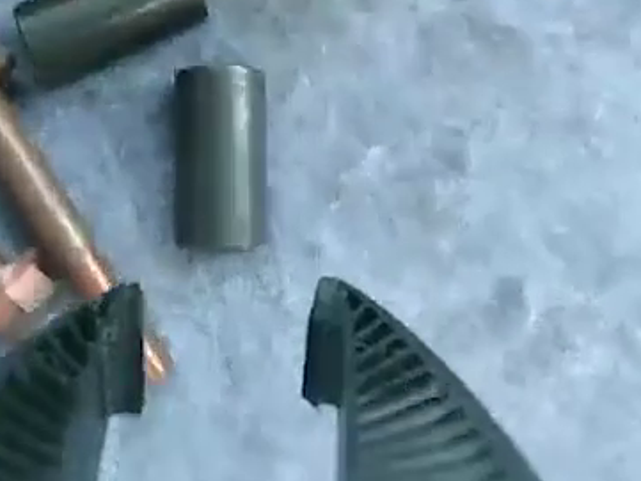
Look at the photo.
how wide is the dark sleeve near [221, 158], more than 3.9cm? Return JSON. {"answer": false}
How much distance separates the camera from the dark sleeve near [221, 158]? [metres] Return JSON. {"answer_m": 0.155}
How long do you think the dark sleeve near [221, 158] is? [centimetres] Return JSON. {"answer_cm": 3.6}
